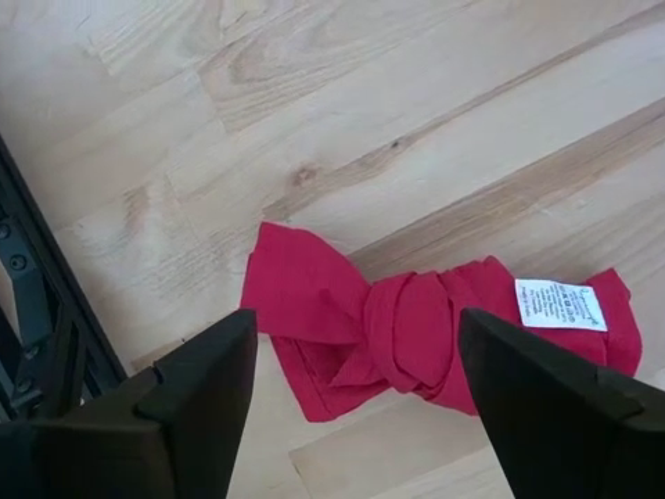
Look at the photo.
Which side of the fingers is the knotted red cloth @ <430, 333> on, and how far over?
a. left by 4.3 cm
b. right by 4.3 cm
b.
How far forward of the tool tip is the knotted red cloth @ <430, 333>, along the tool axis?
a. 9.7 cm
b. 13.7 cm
a.
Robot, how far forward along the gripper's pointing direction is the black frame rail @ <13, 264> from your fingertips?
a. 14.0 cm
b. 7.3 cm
a.
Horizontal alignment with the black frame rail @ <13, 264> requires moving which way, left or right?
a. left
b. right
a.
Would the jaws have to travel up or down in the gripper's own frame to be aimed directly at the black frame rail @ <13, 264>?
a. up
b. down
b.
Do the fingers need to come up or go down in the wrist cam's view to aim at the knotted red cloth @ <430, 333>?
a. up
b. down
b.
